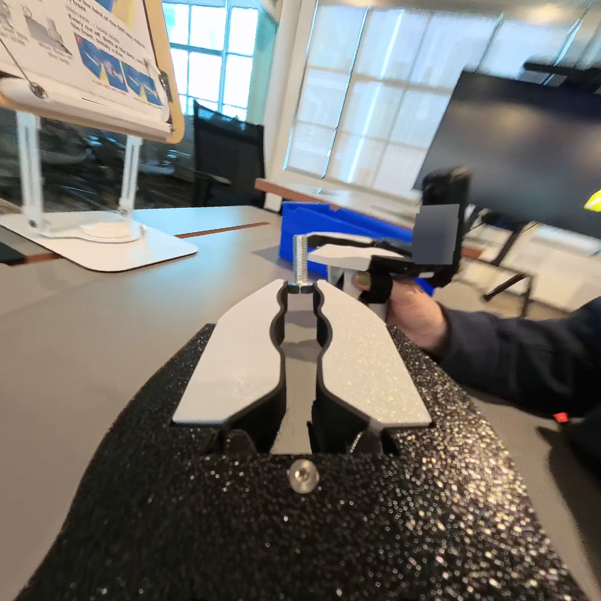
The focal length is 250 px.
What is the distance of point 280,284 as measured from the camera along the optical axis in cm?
12.1

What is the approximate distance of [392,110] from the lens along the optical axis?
3.460 metres

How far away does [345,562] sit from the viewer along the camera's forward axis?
4.0cm

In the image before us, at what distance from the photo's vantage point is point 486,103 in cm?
209.4

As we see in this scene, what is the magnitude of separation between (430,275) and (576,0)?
436.4 cm

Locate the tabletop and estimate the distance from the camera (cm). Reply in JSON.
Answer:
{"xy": [97, 325], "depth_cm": 22.5}

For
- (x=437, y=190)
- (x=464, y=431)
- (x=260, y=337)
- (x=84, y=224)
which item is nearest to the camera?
(x=464, y=431)

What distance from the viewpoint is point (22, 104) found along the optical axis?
233 millimetres

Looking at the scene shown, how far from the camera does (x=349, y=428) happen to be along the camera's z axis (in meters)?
0.070

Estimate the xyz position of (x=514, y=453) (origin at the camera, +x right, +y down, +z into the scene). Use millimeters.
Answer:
(183, 131, 215)

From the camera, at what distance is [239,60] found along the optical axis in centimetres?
379.7

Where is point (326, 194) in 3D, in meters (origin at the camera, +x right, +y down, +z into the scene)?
(0.107, -0.433, 1.035)

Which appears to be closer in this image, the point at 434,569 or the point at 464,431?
the point at 434,569

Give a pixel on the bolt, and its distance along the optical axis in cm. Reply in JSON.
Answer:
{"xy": [300, 260], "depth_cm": 12.9}

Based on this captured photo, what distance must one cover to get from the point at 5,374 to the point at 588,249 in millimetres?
4699

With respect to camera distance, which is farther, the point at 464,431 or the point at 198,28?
the point at 198,28

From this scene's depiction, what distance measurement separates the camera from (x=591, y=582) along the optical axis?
14.6 cm

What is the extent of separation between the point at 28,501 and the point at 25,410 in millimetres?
57

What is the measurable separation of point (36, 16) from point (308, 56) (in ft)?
15.346
